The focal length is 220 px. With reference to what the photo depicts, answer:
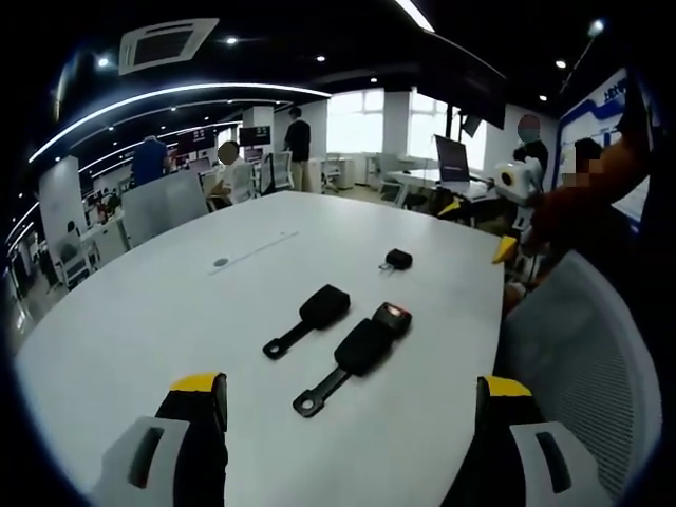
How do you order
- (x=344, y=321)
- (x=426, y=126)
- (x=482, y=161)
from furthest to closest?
(x=426, y=126) > (x=482, y=161) > (x=344, y=321)

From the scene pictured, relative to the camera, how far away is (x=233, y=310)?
0.348 meters

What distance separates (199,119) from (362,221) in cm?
693.1

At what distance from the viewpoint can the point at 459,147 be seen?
0.911 meters

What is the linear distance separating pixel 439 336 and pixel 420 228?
457 mm

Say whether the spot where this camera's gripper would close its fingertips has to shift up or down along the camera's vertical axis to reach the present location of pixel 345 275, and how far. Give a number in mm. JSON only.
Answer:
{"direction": "up", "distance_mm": 50}

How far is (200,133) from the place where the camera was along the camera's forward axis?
235.5 centimetres

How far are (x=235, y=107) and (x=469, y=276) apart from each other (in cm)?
691.6

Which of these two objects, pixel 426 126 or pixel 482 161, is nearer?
pixel 482 161

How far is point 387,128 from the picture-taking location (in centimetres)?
422.0

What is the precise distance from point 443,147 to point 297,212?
0.702m

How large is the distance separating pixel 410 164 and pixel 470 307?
4523 mm

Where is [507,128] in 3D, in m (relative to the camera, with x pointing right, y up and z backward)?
(3.006, 2.694, -2.771)

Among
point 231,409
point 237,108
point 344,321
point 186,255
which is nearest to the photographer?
point 231,409

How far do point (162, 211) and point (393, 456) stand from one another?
1175 millimetres

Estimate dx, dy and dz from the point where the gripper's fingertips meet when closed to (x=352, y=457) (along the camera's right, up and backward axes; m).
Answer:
(0.000, -0.127, -0.049)

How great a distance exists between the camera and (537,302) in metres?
0.260

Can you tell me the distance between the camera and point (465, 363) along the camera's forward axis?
0.853 ft

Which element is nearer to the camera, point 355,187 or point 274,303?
point 274,303

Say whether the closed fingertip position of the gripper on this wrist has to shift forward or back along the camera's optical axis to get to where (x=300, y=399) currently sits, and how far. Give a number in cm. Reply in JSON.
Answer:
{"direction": "forward", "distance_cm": 10.3}

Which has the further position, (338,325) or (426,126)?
(426,126)

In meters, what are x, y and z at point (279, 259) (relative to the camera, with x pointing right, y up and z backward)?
(-0.159, 0.027, -0.499)

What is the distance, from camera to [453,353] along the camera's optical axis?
27.8 cm

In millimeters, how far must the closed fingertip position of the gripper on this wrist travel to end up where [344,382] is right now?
151

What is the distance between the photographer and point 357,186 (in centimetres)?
501.2

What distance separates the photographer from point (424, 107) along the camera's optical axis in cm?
361.8

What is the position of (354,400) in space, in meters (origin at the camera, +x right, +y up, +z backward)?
(0.007, -0.148, -0.225)
